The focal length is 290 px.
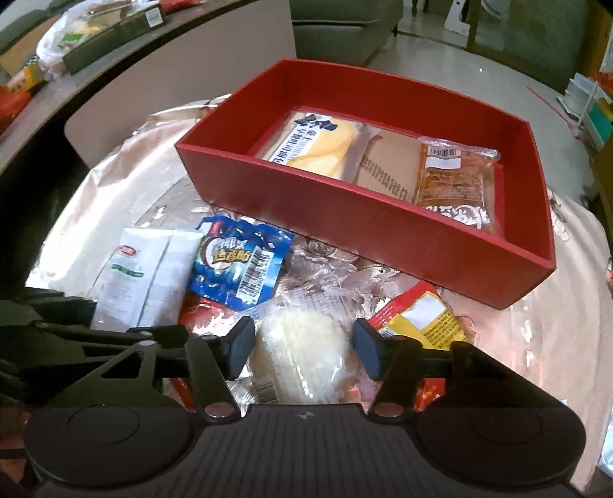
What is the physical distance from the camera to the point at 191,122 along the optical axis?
32.2 cm

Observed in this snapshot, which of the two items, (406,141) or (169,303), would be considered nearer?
(169,303)

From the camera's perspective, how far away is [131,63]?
10.14 inches

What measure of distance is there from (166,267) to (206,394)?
14.5cm

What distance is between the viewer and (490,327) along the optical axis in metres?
0.177

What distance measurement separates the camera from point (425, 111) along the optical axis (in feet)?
0.827

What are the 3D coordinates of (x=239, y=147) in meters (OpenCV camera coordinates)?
(-0.066, -0.112, 0.265)

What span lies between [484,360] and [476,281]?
11.5cm

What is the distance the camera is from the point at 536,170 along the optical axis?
0.167 m

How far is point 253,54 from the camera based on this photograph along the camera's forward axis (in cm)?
47.2

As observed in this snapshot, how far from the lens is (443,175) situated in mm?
225

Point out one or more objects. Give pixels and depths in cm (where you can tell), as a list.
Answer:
- clear-wrapped white bun (299, 360)
- red box (345, 214): 17.8 cm
- white packet (141, 276): 17.5 cm
- yellow cake packet (317, 145): 24.8 cm
- blue snack packet (238, 268): 20.0 cm
- brown pastry packet (452, 179): 21.7 cm

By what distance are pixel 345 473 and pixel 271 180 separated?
6.71 inches

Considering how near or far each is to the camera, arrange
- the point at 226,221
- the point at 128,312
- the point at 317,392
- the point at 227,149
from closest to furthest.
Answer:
the point at 317,392
the point at 128,312
the point at 226,221
the point at 227,149

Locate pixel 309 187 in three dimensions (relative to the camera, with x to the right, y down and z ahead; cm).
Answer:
(0.2, -4.4, 17.1)

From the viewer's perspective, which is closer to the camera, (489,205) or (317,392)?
(317,392)

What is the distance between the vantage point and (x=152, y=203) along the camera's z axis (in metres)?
0.260

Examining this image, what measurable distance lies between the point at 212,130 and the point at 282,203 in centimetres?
10.1
